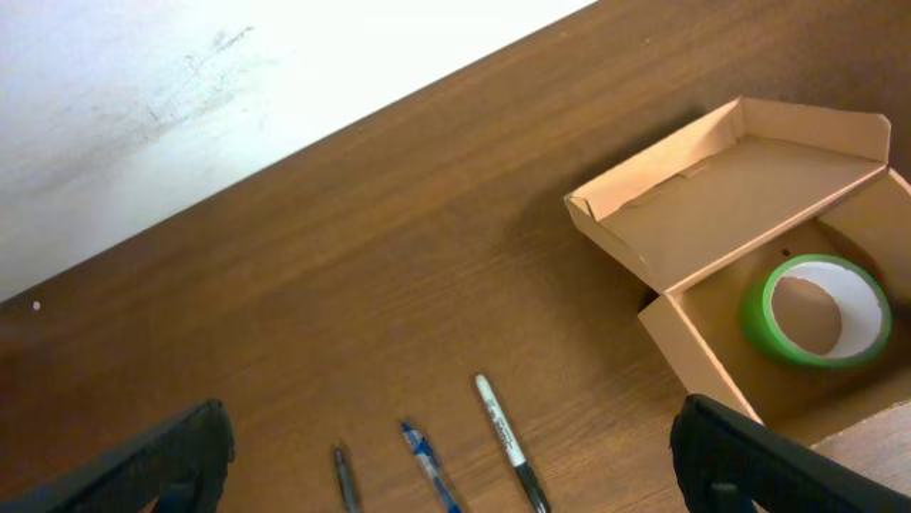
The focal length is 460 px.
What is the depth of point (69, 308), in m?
0.559
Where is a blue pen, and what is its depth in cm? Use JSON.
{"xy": [416, 439], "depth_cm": 43.8}
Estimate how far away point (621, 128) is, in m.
0.493
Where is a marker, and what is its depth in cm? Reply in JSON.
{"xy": [510, 443], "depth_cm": 42.2}
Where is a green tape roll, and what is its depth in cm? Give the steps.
Location: (846, 282)
Edges: (815, 255), (815, 365)
Apparent size = 365 - 255 = 110 px
Actual size: about 9.0 cm
Distance = focal length * actual size / apparent size = 460 * 9.0 / 110 = 37.6 cm
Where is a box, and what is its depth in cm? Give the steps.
Location: (766, 185)
Edges: (701, 119), (870, 415)
Apparent size = sqrt((870 - 701)^2 + (415 - 119)^2) = 341 px
Actual size: about 27.6 cm
Distance = focal length * actual size / apparent size = 460 * 27.6 / 341 = 37.2 cm
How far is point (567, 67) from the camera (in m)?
0.526
